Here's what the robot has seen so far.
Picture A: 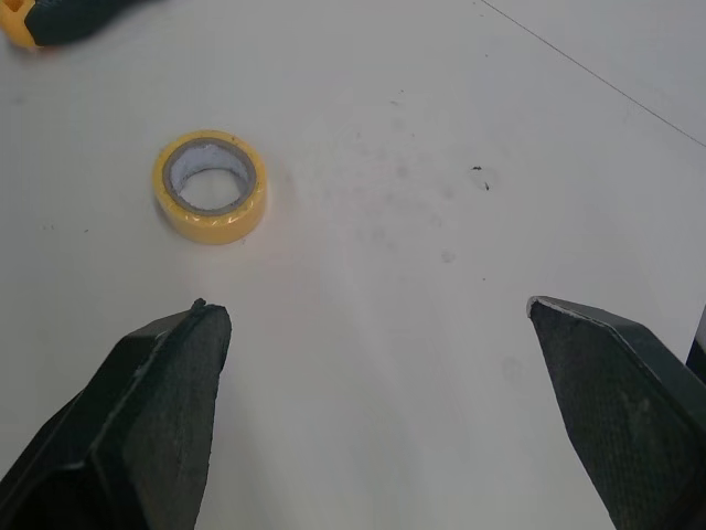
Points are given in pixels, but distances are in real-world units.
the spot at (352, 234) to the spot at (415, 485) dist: 10cm.
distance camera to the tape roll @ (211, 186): 19cm.
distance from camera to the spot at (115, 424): 6cm.
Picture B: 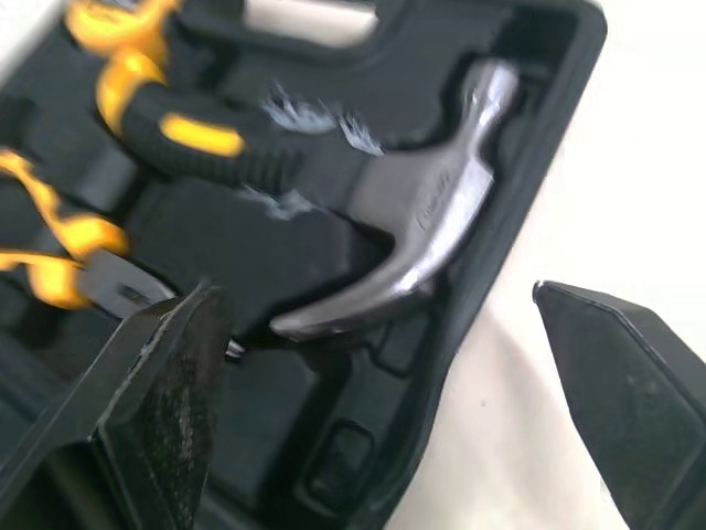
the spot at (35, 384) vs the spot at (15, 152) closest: The spot at (35, 384).
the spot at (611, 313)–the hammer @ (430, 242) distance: 6cm.
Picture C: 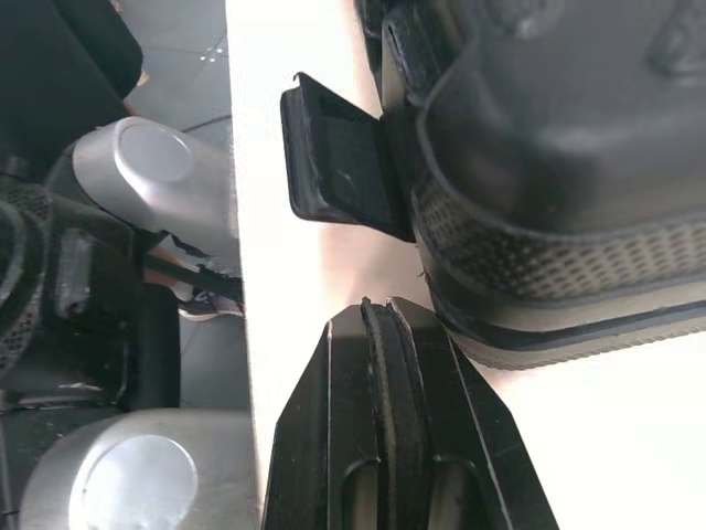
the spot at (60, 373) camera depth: 23cm.
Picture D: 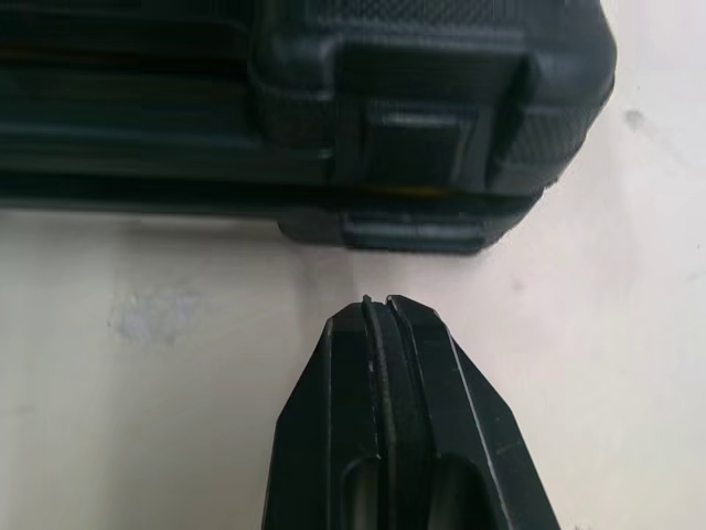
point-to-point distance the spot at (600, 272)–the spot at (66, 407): 15cm.
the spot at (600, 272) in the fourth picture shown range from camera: 12cm.
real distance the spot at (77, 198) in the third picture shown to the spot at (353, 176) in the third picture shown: 30cm.
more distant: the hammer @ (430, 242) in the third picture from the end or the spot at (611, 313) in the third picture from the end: The hammer @ (430, 242) in the third picture from the end.
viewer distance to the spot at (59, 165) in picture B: 18cm.
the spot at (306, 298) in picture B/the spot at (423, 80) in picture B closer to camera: The spot at (306, 298) in picture B.
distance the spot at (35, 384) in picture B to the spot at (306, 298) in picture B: 10cm.
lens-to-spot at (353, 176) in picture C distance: 8cm.
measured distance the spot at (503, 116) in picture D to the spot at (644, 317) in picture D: 8cm.
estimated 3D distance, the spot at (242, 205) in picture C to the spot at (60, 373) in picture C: 17cm.
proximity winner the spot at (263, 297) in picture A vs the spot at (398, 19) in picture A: The spot at (263, 297) in picture A.
